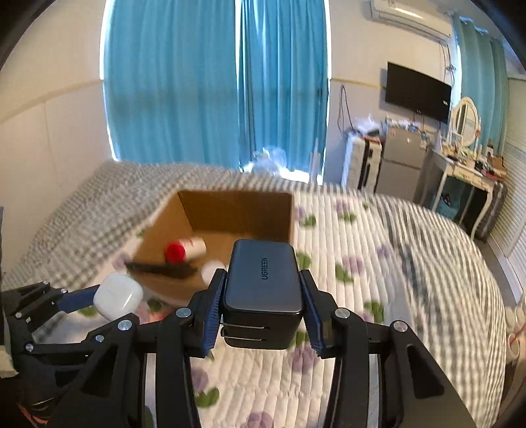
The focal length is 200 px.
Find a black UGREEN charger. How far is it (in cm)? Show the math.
Pixel: (262, 302)
Edges: (223, 291), (302, 298)
Size in the image = √((302 − 223)² + (298 − 291)²) = 79 px
Actual size ≈ 3.8 cm
Distance from the camera = focal length × actual size ÷ size in the image = 200 × 3.8 ÷ 79 = 9.6 cm
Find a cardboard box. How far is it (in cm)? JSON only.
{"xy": [222, 217], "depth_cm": 38.3}
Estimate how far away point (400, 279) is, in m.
0.249
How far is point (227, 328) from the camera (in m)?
0.094
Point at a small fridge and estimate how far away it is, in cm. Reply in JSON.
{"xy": [404, 149], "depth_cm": 127.8}
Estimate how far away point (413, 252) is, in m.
0.312
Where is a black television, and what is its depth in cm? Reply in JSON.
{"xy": [411, 90], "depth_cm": 116.9}
